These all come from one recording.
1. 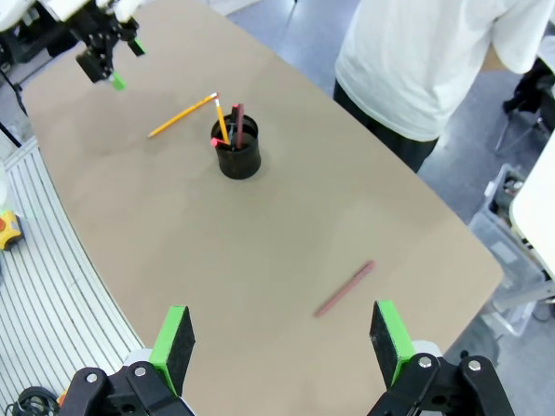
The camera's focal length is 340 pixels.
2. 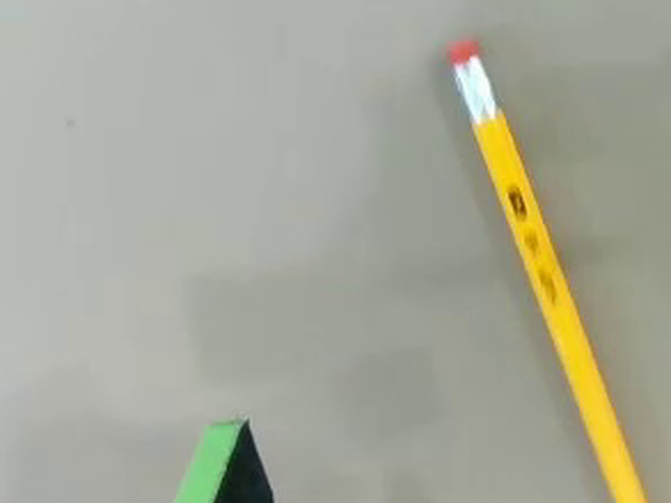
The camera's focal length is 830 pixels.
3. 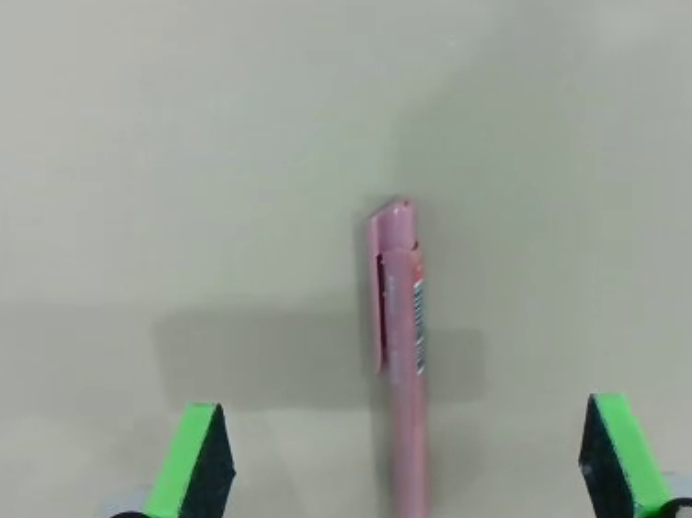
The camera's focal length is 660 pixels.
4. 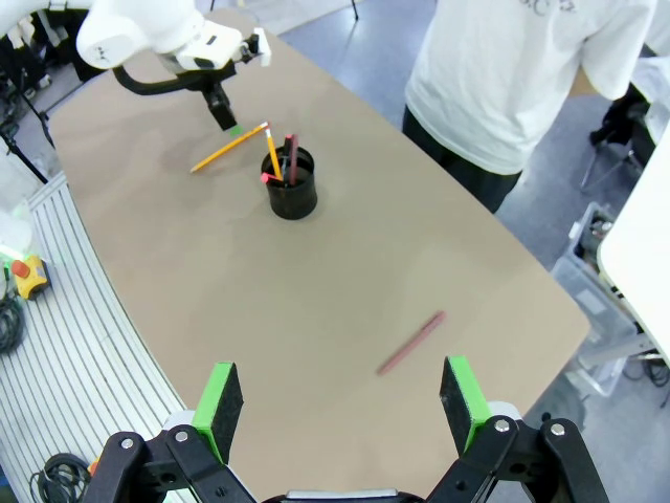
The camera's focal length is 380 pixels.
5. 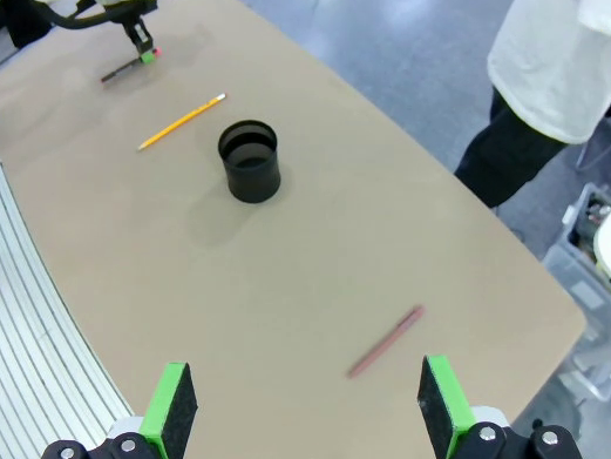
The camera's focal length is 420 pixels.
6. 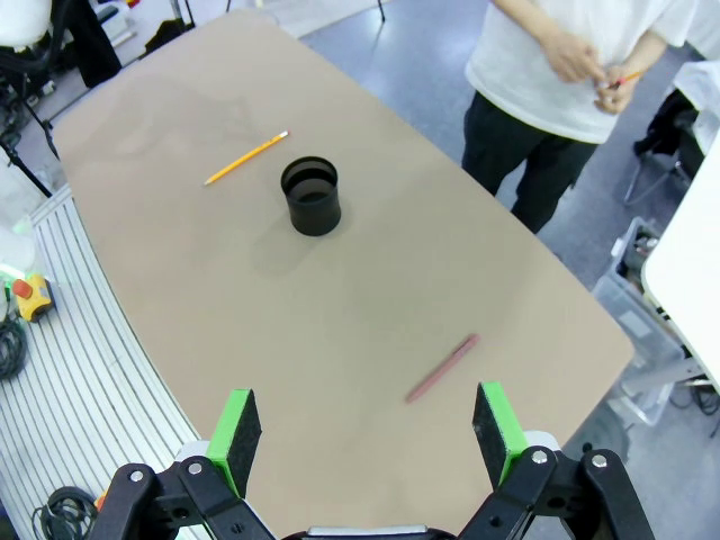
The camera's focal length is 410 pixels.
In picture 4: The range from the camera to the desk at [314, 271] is 607mm.
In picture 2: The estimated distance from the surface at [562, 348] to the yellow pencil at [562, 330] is 5mm.
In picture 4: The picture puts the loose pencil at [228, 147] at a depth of 694mm.
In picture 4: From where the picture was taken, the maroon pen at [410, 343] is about 563mm away.
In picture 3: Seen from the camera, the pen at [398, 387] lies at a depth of 169mm.
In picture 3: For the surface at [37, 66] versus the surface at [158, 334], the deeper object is the surface at [158, 334].
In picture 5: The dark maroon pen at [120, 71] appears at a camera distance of 745mm.
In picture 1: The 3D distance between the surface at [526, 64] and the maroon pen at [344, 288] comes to 583mm.
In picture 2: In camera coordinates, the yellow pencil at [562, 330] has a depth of 194mm.
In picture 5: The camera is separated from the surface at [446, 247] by 614mm.
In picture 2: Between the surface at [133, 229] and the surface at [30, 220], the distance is 32mm.
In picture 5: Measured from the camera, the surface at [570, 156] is 1794mm away.
